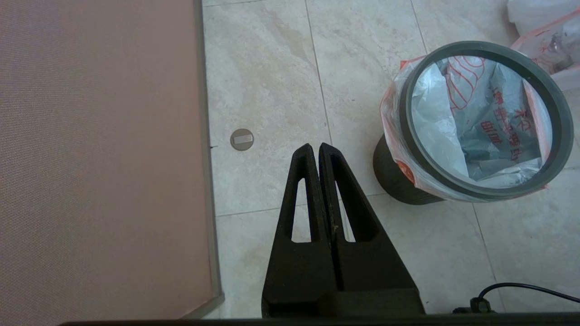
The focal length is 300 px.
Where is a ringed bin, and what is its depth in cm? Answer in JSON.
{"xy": [474, 146], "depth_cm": 54.1}
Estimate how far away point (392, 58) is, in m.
0.800
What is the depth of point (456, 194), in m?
0.432
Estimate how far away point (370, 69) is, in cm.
79.3
